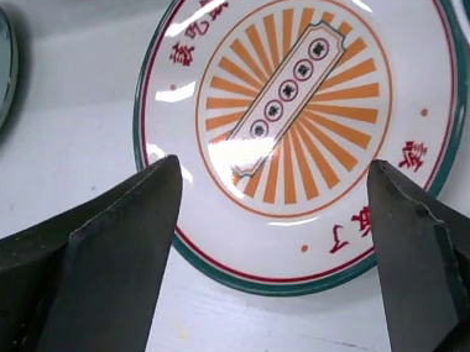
For this frame, decide whether the end effector is aligned with the small plate seen at [306, 58] to within 50 mm. Yes or no?
No.

Looking down the gripper's axis, how far ahead of the tips is the small plate seen at [306, 58] (millimeters)?
About 112 mm.

